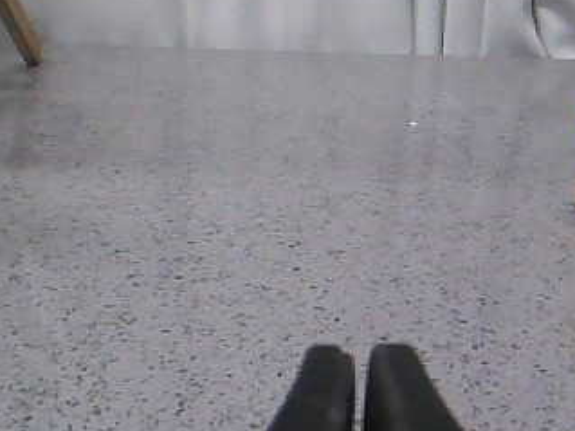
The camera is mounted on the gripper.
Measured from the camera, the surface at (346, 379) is 10.5cm away.
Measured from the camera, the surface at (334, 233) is 41.6cm away.
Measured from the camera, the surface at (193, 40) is 77.8cm away.
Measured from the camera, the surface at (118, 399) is 29.8cm away.
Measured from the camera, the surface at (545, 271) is 38.0cm away.
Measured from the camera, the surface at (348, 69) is 71.0cm away.
